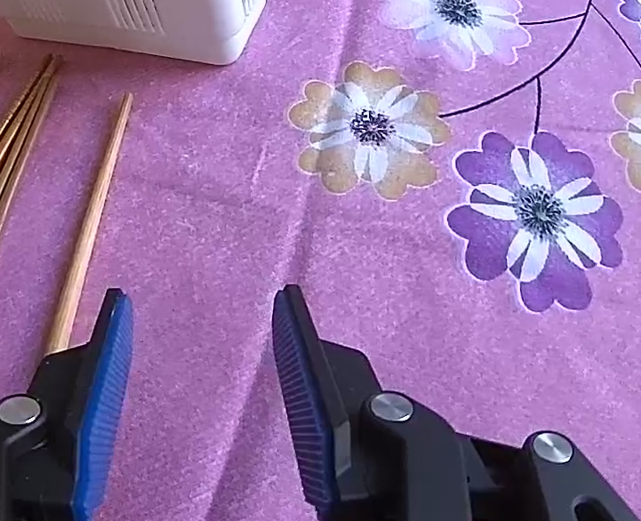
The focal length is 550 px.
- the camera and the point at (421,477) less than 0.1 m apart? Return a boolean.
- True
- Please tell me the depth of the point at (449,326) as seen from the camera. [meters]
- Around 0.177 m
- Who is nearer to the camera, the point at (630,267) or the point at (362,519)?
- The point at (362,519)
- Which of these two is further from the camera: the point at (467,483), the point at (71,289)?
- The point at (71,289)
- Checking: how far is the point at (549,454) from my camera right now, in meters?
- Around 0.079 m
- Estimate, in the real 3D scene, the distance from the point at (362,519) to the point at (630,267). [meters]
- Around 0.156 m
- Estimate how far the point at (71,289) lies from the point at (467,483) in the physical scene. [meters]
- Around 0.151 m
